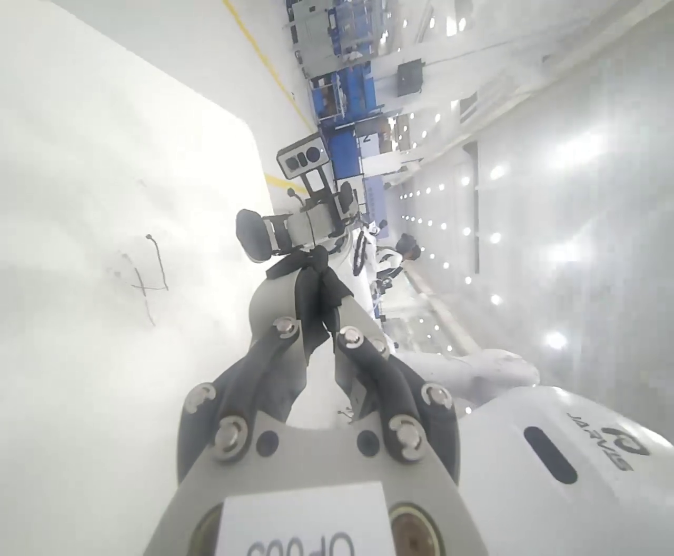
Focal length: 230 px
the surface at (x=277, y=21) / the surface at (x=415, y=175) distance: 4.79m
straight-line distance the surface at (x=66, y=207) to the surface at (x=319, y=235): 0.26m
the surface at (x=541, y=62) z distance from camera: 3.68m
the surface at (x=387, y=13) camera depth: 4.45m
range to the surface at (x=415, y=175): 6.85m
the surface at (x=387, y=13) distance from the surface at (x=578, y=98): 3.61m
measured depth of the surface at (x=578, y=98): 3.47m
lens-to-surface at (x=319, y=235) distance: 0.28m
